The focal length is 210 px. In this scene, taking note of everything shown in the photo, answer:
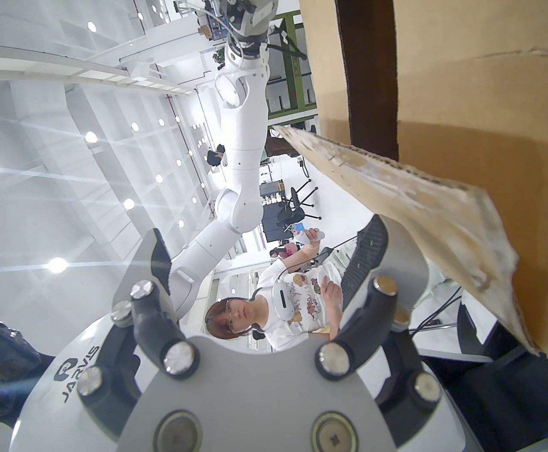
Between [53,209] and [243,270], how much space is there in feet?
13.38

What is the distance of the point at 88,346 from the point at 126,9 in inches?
310.52

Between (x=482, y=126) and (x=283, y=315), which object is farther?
(x=283, y=315)

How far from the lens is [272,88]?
1657 millimetres

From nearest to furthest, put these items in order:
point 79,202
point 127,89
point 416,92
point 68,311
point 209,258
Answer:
point 416,92, point 209,258, point 68,311, point 79,202, point 127,89

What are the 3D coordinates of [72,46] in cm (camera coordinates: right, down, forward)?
(-373.8, -329.0, 349.5)

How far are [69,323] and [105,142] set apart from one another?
362.2 cm

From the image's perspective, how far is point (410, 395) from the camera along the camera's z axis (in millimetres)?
57

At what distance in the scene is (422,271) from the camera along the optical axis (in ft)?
0.25

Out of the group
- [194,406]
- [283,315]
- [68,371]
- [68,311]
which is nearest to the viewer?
[194,406]

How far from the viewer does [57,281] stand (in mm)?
3285

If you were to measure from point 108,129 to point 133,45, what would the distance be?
6.650 feet

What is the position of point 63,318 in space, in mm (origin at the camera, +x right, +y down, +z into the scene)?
(-3449, 1730, 3220)

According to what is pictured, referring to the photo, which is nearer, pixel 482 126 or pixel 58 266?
pixel 482 126

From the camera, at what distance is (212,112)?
6052 mm

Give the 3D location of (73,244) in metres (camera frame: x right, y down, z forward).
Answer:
(-3.607, 0.514, 3.654)

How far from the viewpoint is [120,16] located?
15.024 ft

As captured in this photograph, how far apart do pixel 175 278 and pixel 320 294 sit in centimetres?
50.8

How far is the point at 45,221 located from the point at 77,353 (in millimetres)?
4644

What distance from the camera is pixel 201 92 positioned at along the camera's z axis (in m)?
5.84

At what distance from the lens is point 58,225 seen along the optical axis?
345.1 cm

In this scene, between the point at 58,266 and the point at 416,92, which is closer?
the point at 416,92

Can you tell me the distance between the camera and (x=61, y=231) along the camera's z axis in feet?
11.46
